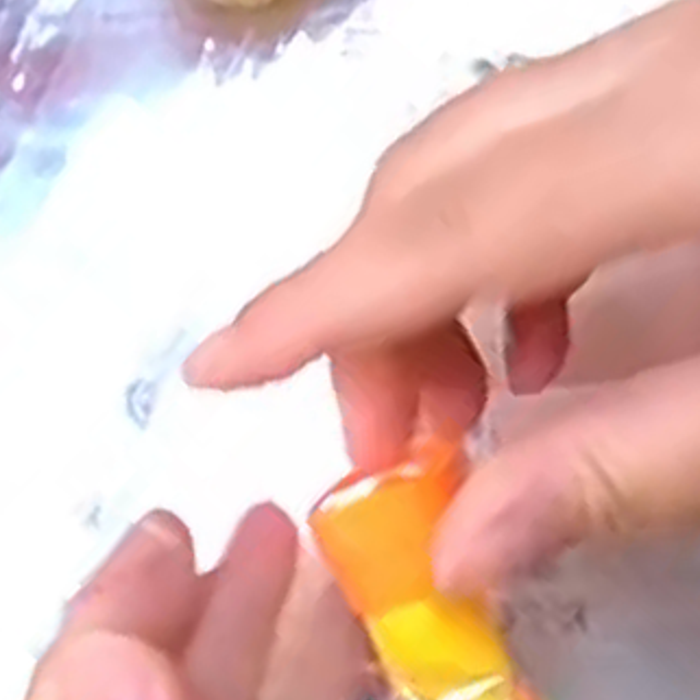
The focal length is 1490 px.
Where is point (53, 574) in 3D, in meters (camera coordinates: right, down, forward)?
(-0.056, 0.042, 0.283)

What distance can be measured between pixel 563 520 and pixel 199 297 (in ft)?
0.363

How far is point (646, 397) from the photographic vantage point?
0.208 meters

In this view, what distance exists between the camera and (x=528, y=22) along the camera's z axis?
0.303m

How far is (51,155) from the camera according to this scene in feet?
1.007

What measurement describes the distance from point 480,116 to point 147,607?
8.3 centimetres

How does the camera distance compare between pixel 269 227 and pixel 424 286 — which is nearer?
pixel 424 286

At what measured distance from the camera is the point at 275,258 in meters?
0.294

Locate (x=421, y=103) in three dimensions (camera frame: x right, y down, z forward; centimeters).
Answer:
(1.5, -5.0, 29.7)

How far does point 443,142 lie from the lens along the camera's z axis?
20.7cm

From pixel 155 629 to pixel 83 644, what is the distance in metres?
0.010

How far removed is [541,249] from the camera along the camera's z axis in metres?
0.193

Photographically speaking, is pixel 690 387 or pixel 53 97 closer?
pixel 690 387

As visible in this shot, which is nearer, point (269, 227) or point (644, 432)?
point (644, 432)

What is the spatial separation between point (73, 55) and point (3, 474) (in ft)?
0.296

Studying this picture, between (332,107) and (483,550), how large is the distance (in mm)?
118

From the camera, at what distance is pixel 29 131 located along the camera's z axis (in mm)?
308

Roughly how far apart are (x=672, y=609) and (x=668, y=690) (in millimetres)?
14

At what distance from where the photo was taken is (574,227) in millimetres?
192

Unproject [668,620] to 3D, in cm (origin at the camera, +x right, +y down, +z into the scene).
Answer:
(5.8, 4.9, 27.9)

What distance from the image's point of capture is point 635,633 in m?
0.278
